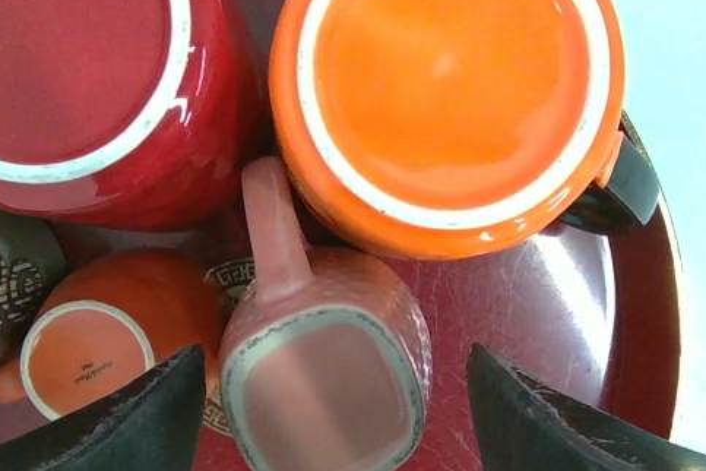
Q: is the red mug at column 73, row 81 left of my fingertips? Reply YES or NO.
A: YES
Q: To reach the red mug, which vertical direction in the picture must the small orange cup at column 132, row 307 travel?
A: up
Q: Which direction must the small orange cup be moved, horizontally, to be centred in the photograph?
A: right
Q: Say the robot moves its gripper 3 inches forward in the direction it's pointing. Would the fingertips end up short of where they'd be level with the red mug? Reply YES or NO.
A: NO
